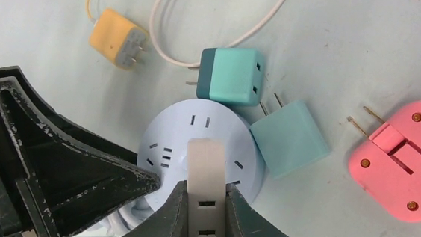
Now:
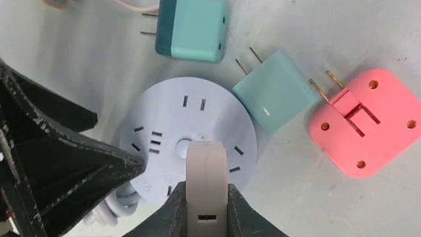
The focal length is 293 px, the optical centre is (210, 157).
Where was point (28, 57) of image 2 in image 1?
[101, 110]
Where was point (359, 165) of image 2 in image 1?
[411, 207]
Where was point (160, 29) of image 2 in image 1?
[201, 77]
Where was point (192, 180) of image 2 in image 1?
moved
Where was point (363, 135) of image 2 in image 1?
[412, 173]
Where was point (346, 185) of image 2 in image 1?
[400, 232]
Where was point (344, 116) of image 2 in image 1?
[387, 152]
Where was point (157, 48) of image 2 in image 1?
[198, 93]
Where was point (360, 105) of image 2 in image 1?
[405, 140]
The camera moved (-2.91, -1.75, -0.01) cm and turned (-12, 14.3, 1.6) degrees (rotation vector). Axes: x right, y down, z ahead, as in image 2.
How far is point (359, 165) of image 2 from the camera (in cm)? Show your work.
Same point in image 1: (411, 207)
Lens distortion: small
Without the rotation = (411, 207) rotated by (12, -14.3, -1.6) degrees = (316, 139)
Disparity in x = 316 - 359 = -43 px
Pixels from centre = 316 - 210 = 106 px
Depth = (focal length · move right - pixels from centre · move ahead) / disparity = (293 · (-2.91) - 106 · (-0.01)) / (-43) = (-852.63 - (-1.06)) / (-43) = -851.57 / (-43) = 19.8 cm
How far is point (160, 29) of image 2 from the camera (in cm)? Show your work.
Same point in image 1: (201, 77)
Lens distortion: small
Without the rotation = (201, 77) rotated by (12, -14.3, -1.6) degrees = (118, 2)
Disparity in x = 118 - 160 = -42 px
Pixels from centre = 118 - 210 = -92 px
Depth = (focal length · move right - pixels from centre · move ahead) / disparity = (293 · (-2.91) - (-92) · (-0.01)) / (-42) = (-852.63 - 0.92) / (-42) = -853.55 / (-42) = 20.3 cm
